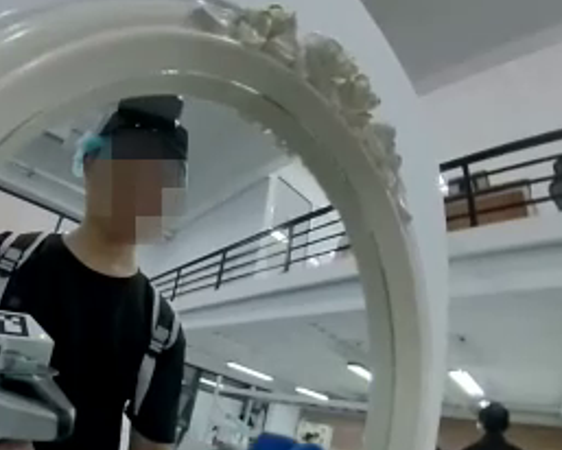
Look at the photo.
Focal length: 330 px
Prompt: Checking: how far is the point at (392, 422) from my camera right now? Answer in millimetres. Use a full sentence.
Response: Looking through the camera, the point at (392, 422) is about 351 millimetres away.

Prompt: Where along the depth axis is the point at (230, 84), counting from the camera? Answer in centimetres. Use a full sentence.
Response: Seen from the camera, the point at (230, 84) lies at a depth of 29.1 centimetres.

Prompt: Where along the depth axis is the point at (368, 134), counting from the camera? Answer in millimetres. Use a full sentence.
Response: Relative to the camera, the point at (368, 134) sits at a depth of 369 millimetres.

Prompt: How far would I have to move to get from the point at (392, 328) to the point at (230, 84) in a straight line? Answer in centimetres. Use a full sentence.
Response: The point at (392, 328) and the point at (230, 84) sit about 30.8 centimetres from each other.

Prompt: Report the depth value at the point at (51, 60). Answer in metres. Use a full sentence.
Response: Measured from the camera, the point at (51, 60) is 0.142 metres away.

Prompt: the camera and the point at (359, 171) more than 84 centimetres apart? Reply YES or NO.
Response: NO

